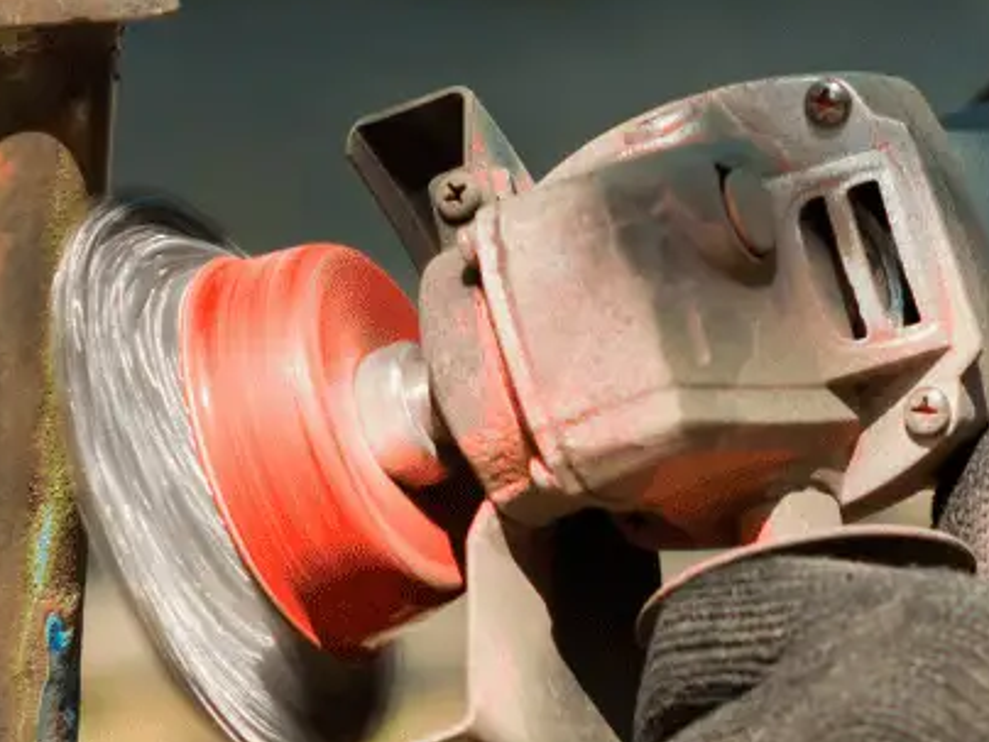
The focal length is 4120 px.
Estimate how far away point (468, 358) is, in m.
0.643
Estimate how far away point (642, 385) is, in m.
0.632
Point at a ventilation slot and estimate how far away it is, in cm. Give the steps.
Pixel: (860, 265)
Opposite edges: (823, 199), (884, 334)
Span in the image = √((884 - 823)² + (334 - 199)²) = 148 px
Real span ≈ 2.4 cm
Distance = focal length · real span / span in the image = 4120 · 2.4 / 148 = 66.8 cm
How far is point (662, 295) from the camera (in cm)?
63.4
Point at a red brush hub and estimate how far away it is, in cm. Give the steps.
Pixel: (314, 442)
Opposite edges: (255, 260), (378, 642)
Span in the image = √((378 - 255)² + (642 - 260)²) = 401 px
Real span ≈ 6.4 cm
Distance = focal length · real span / span in the image = 4120 · 6.4 / 401 = 65.8 cm
